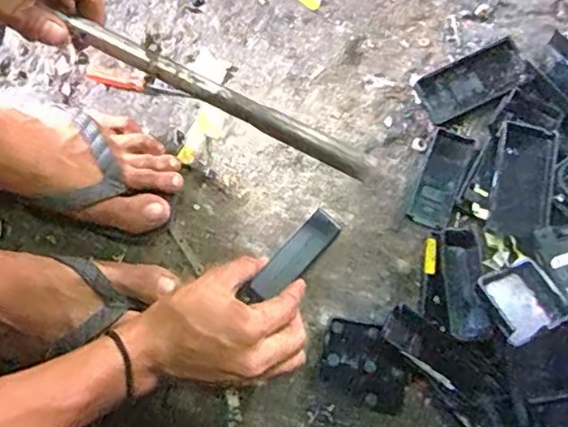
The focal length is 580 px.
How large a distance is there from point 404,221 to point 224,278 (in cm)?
17.7

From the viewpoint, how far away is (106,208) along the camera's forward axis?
46.9cm

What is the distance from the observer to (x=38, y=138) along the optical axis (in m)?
0.457

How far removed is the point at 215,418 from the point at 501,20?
0.456 metres

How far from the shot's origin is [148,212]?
0.475m

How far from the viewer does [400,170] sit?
539mm

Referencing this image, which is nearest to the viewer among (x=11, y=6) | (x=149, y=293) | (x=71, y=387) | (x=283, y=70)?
(x=11, y=6)

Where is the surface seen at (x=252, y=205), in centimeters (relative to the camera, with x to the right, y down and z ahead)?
(-2.9, -0.8, 52.7)

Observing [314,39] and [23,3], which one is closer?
[23,3]

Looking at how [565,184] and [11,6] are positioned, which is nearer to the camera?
[11,6]

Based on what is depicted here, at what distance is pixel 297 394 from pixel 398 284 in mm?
129

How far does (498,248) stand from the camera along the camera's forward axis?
0.513 metres

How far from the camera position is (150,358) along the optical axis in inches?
16.34

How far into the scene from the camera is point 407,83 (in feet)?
1.786

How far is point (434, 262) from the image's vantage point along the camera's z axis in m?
0.508

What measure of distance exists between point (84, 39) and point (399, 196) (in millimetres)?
305

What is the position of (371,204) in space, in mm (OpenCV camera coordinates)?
(79, -8, 530)

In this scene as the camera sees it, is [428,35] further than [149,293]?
Yes

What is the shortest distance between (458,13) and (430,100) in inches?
3.88

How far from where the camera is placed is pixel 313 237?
489mm

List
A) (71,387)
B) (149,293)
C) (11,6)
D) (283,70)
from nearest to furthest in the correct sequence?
1. (11,6)
2. (71,387)
3. (149,293)
4. (283,70)

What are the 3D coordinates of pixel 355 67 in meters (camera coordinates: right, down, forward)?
(0.068, -0.139, 0.544)

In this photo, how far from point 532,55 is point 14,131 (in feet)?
1.554
